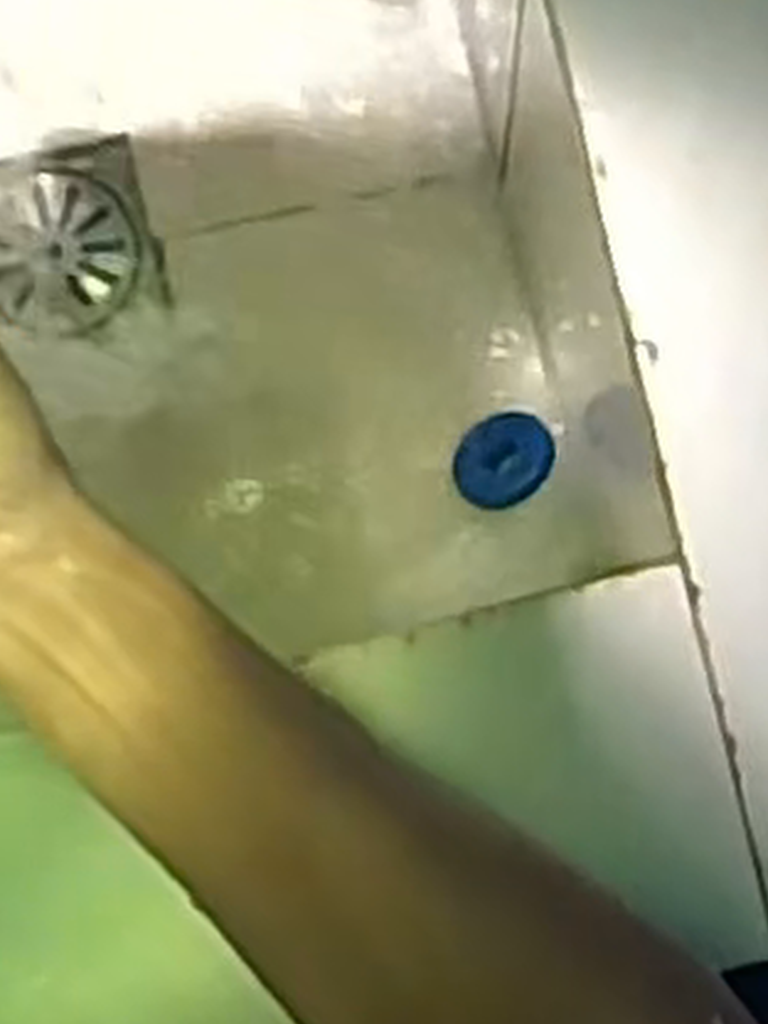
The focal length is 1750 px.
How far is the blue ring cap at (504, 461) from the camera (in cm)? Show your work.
Endpoints: (450, 461), (557, 461)
Actual span ≈ 5.6 cm
Apparent span = 557 − 450 = 107 px
Depth = focal length × actual span ÷ apparent span = 1750 × 5.6 ÷ 107 = 91.6 cm
